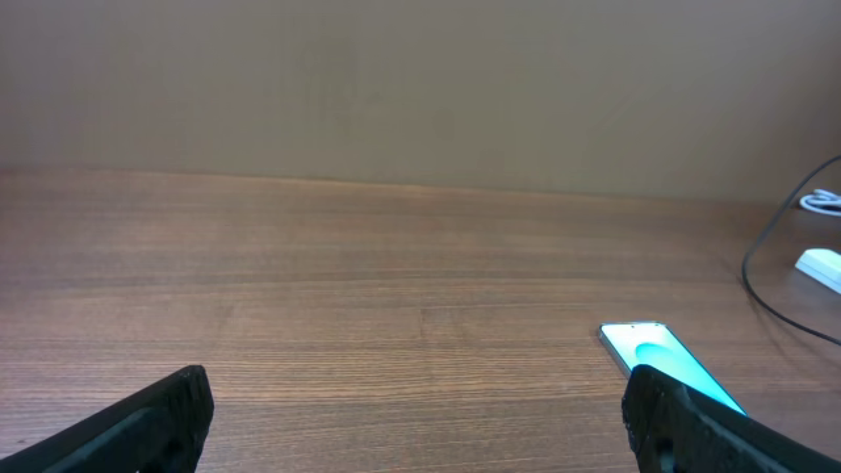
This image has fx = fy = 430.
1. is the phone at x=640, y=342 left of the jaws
no
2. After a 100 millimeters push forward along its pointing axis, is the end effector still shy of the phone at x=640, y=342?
yes
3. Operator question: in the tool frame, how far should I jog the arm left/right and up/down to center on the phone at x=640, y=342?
right by 192 millimeters and down by 174 millimeters
